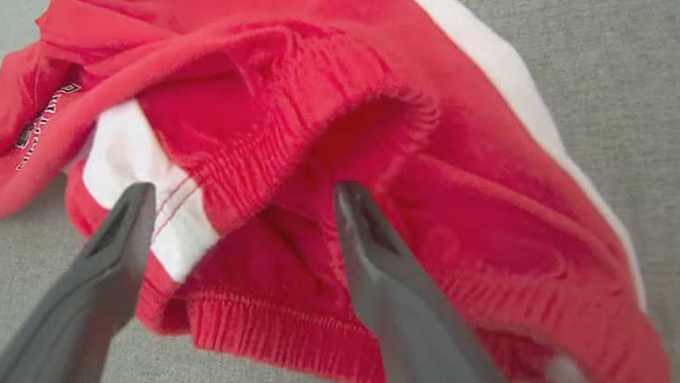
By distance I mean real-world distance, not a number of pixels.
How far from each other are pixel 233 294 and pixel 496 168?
7.4 centimetres

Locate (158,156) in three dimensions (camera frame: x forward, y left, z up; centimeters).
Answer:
(10.8, 4.5, 0.8)

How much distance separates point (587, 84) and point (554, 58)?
12 mm

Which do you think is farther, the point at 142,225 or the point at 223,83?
the point at 223,83

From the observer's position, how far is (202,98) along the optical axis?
11.2 centimetres

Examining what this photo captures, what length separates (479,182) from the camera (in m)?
0.111

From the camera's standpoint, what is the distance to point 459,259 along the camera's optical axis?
0.115 meters

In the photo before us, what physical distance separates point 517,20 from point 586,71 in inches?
1.04

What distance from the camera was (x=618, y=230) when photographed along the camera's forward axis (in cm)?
11.5

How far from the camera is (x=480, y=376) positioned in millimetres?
69

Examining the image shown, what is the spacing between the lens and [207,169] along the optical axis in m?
0.106

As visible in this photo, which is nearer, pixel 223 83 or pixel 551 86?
pixel 223 83

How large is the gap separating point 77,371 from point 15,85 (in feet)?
0.717

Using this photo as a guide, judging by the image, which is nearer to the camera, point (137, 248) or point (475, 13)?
point (137, 248)

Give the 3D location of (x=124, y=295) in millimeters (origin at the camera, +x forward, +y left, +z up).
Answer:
(80, 40, -19)

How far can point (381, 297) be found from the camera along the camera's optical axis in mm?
83

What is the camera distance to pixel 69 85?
8.38 inches
